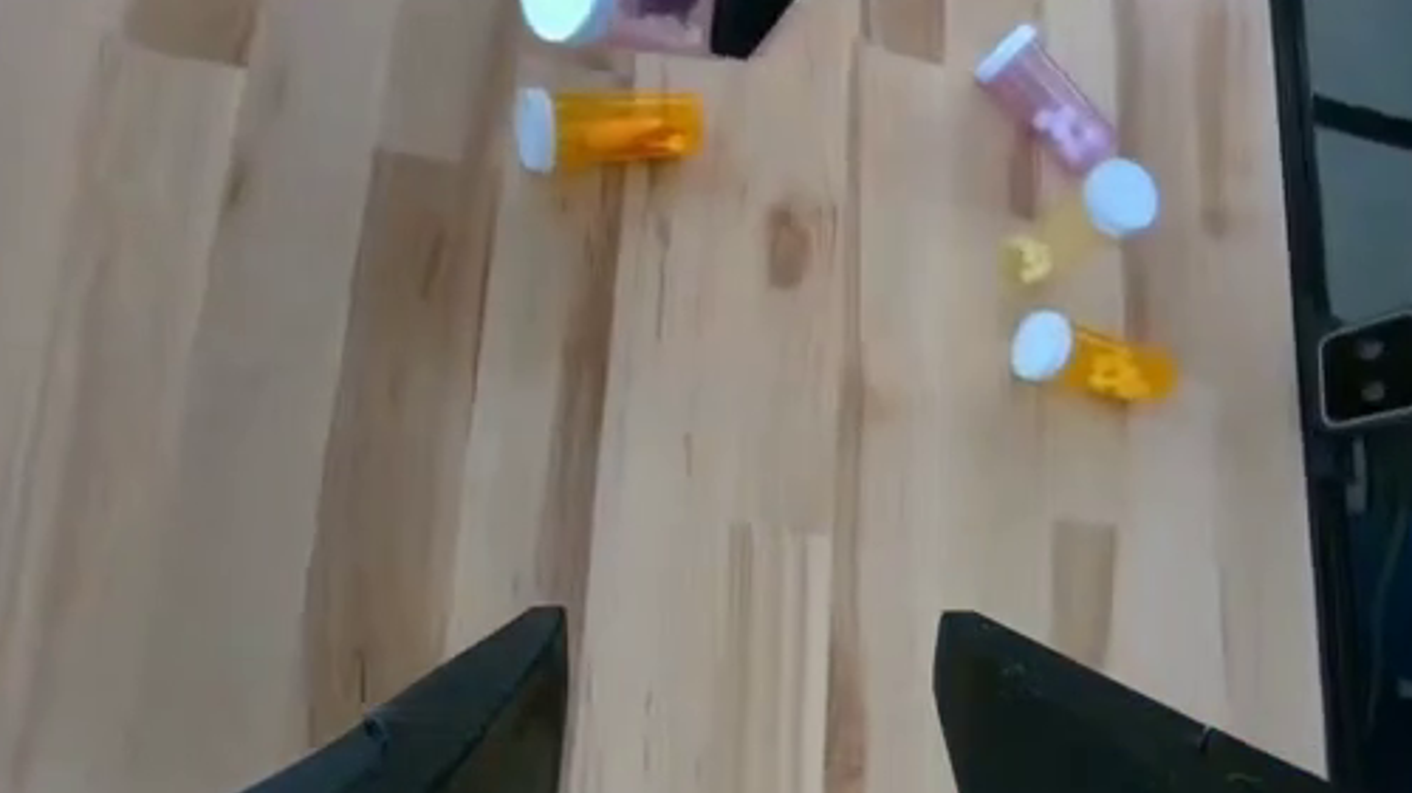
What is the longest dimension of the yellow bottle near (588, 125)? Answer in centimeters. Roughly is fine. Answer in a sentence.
The longest side of the yellow bottle near (588, 125) is approximately 7 cm.
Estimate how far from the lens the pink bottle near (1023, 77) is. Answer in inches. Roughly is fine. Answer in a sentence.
The camera is separated from the pink bottle near (1023, 77) by 15 in.
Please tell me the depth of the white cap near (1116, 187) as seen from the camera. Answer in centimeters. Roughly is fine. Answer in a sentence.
The white cap near (1116, 187) is at a depth of 33 cm.
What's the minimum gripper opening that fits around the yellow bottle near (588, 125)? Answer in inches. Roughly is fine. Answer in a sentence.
Edge to edge, the yellow bottle near (588, 125) spans 1 in.
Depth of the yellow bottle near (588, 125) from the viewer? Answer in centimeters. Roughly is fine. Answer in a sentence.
The yellow bottle near (588, 125) appears at a camera distance of 32 cm.
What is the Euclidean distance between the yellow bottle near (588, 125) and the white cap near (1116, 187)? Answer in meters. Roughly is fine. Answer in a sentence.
The distance separating the yellow bottle near (588, 125) and the white cap near (1116, 187) is roughly 0.19 m.
